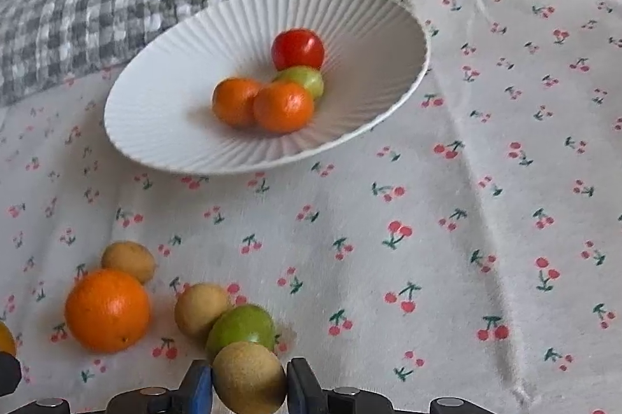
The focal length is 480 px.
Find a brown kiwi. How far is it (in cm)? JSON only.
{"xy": [249, 379], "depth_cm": 12.8}
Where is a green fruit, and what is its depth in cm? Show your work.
Position in the image: (301, 81)
Edges: (284, 69), (323, 88)
Apparent size = sqrt((323 - 284)**2 + (88 - 69)**2) = 43 px
Actual size ~ 2.7 cm
Depth = focal length * actual size / apparent size = 480 * 2.7 / 43 = 30.1 cm
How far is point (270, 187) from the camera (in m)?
0.274
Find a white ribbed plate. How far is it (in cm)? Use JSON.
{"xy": [173, 103], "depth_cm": 31.9}
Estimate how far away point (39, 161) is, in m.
0.361
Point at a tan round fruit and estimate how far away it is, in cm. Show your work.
Position in the image: (199, 310)
Edges: (180, 330), (219, 285)
Apparent size = sqrt((219 - 180)**2 + (330 - 285)**2) = 60 px
Actual size ~ 2.8 cm
Depth = focal length * actual size / apparent size = 480 * 2.8 / 60 = 22.4 cm
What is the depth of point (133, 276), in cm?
24.6
